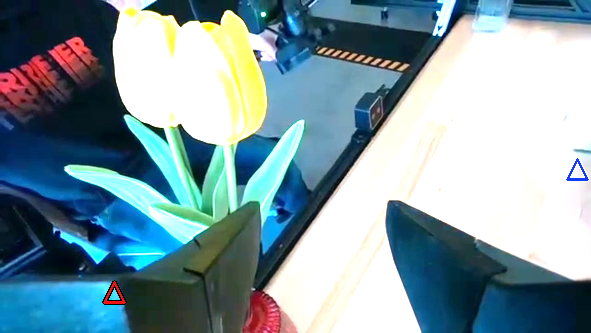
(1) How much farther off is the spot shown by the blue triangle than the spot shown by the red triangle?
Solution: Approximately 0.351 metres
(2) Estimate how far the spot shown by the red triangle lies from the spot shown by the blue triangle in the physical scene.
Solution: Approximately 0.525 metres
